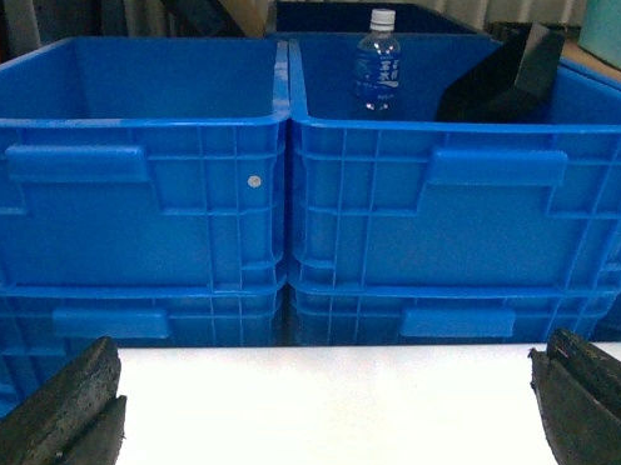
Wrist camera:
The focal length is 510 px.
Where along the depth axis is pixel (x=450, y=370), counting from the camera, in cm? Roughly is fine. 44
what depth is the blue crates at pixel (x=291, y=191) at
Give it in cm. Roughly is fine. 45
Which object, pixel (x=594, y=229) or pixel (x=277, y=463), has more distance to the camera? pixel (x=594, y=229)
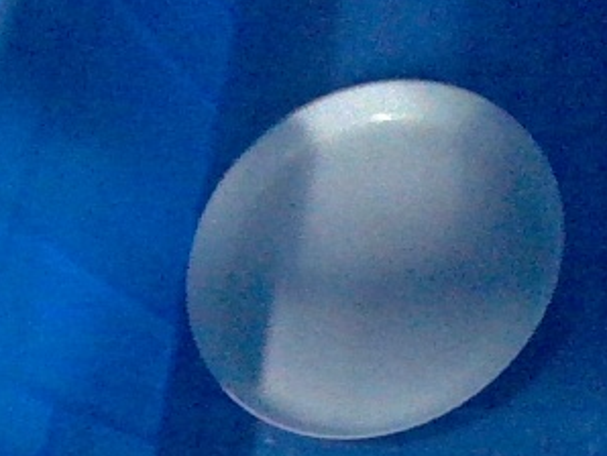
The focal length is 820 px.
Where along the depth axis is pixel (x=19, y=416), counting from the camera, in cm? Roughly is fine. 31
what depth is pixel (x=37, y=64) at
Give it in cm. Roughly is fine. 36
Which object, pixel (x=163, y=402) or pixel (x=92, y=442), has more distance to the camera? pixel (x=163, y=402)
